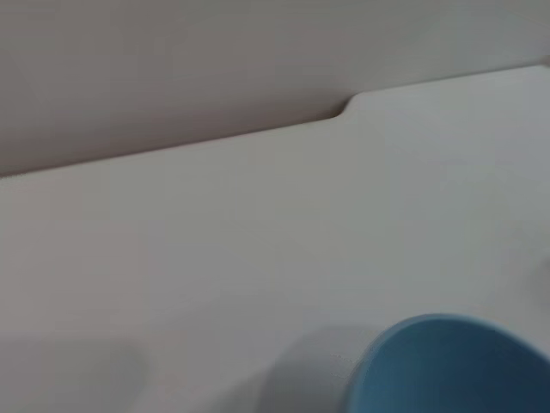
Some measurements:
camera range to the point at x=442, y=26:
475 mm
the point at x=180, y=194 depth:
352 mm
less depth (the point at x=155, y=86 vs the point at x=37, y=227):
The point at x=37, y=227
